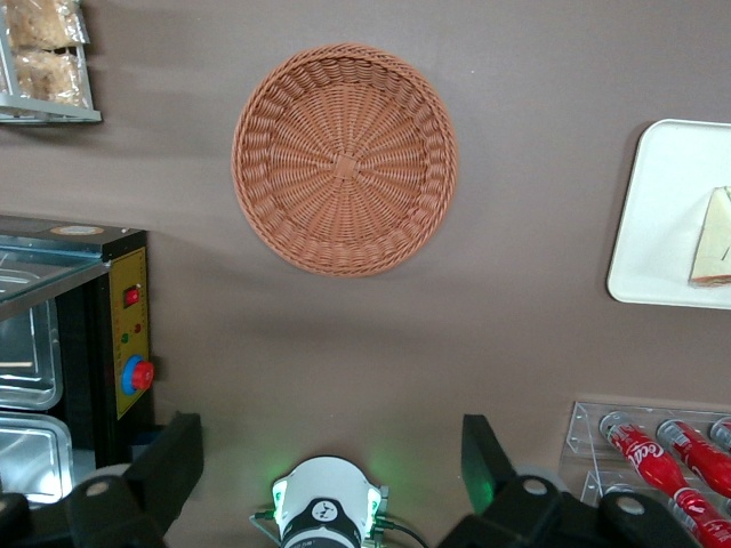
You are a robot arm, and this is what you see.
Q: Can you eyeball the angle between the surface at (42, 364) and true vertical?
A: 84°
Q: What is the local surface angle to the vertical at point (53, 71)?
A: 75°
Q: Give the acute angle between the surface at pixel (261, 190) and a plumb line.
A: 39°
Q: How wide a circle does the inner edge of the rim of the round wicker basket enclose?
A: 27.6 cm
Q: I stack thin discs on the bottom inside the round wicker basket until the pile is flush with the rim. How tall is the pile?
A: 4.5 cm
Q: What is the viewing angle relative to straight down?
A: 15°
